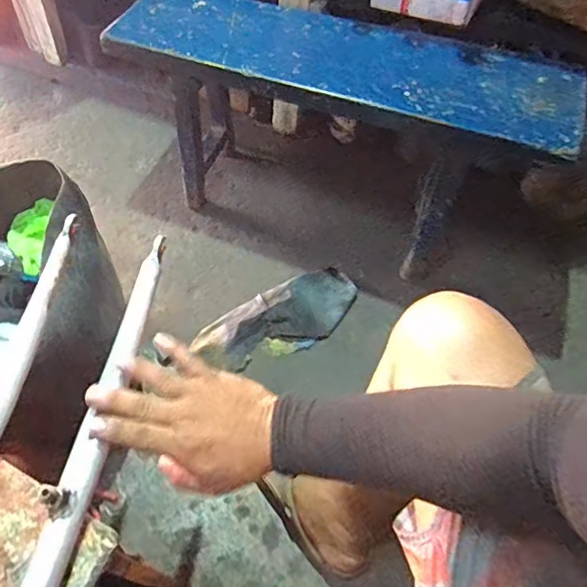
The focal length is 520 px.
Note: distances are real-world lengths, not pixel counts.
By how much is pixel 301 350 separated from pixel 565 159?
57.3 centimetres

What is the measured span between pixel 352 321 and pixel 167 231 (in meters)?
0.464

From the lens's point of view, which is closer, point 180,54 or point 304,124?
point 180,54

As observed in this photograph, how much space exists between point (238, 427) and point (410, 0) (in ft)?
2.770

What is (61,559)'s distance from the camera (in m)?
0.476

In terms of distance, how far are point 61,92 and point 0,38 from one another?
261mm

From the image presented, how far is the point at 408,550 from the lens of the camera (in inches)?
24.49

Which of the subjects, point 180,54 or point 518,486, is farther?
point 180,54

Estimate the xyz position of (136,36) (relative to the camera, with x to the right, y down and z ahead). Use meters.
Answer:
(-0.294, -0.484, 0.883)

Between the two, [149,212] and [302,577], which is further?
[149,212]

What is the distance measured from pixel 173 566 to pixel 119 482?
154mm

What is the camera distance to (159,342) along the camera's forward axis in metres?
0.533

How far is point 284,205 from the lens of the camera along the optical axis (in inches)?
50.66

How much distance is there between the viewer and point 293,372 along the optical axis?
1.090 metres

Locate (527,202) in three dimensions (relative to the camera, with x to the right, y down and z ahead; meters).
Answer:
(0.504, -0.212, 1.204)

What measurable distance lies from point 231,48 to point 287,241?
0.490 meters

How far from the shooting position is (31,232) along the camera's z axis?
0.881 metres

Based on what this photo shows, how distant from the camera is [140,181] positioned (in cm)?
127.2

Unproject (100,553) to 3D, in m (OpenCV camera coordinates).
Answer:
(-0.171, 0.218, 0.494)

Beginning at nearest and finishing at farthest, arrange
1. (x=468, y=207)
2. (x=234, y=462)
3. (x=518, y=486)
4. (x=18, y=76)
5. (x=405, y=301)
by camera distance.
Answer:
1. (x=518, y=486)
2. (x=234, y=462)
3. (x=405, y=301)
4. (x=468, y=207)
5. (x=18, y=76)

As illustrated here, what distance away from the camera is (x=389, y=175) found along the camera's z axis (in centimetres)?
129.7

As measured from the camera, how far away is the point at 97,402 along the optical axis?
502 mm

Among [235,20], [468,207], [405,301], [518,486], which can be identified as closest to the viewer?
[518,486]
